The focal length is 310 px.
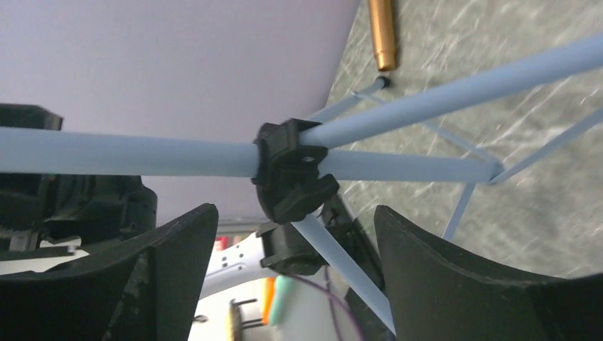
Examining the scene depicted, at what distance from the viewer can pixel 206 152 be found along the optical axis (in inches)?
6.10

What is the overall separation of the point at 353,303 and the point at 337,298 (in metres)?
0.057

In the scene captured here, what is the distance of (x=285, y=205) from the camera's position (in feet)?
0.530

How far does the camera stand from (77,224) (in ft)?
0.914

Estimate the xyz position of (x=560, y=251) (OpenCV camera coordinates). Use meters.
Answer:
(0.203, 0.066, 0.245)

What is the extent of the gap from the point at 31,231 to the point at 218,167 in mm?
120

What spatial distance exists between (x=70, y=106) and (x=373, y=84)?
0.521 m

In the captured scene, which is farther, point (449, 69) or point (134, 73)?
point (134, 73)

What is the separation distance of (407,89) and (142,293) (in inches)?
15.85

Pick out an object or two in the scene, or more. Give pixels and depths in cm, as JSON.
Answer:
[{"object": "black tripod hub", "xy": [291, 170], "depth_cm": 15.9}, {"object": "gold-brown microphone", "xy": [381, 32], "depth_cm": 42.8}]

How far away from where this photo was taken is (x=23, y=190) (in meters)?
0.173

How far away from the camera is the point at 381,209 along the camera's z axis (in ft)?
0.428

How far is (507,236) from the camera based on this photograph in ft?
0.932

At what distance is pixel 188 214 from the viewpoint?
0.120m

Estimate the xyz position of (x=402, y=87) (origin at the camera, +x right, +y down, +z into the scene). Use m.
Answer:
(0.131, -0.112, 0.423)

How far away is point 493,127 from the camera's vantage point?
30.0 cm

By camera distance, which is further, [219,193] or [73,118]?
[219,193]

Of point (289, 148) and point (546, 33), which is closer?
point (289, 148)
